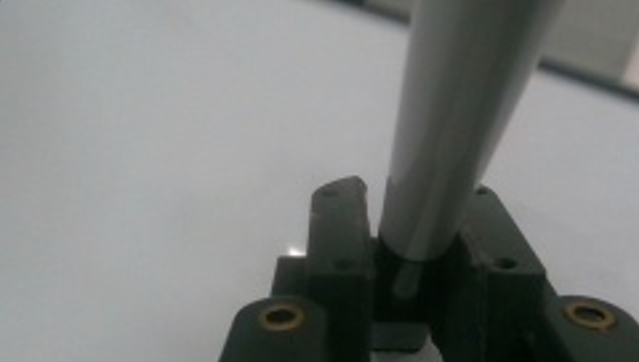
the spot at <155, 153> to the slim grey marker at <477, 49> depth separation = 4 inches
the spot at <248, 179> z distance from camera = 6 inches
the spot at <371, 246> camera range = 3 inches
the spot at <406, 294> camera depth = 4 inches
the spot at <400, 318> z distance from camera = 4 inches
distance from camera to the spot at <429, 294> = 4 inches
